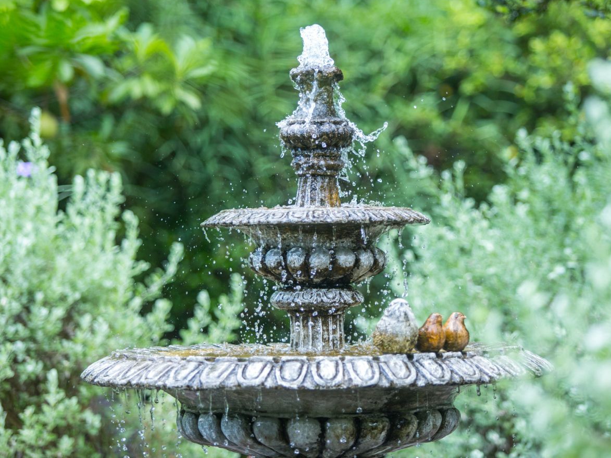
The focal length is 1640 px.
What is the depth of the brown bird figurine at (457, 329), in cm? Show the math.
Edges: (456, 312), (456, 351)
Physical span ≈ 11.7 cm
Span in pixels = 351 − 312 = 39 px
Distance = focal length × physical span / span in pixels = 1640 × 11.7 / 39 = 492.0 cm
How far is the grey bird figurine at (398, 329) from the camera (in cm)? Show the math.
Edges: (395, 298), (395, 353)
Physical span ≈ 15.7 cm
Span in pixels = 353 − 298 = 55 px
Distance = focal length × physical span / span in pixels = 1640 × 15.7 / 55 = 468.1 cm
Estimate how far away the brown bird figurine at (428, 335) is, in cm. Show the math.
Edges: (434, 312), (435, 352)
Physical span ≈ 11.7 cm
Span in pixels = √((435 − 434)² + (352 − 312)²) = 40 px
Distance = focal length × physical span / span in pixels = 1640 × 11.7 / 40 = 479.7 cm
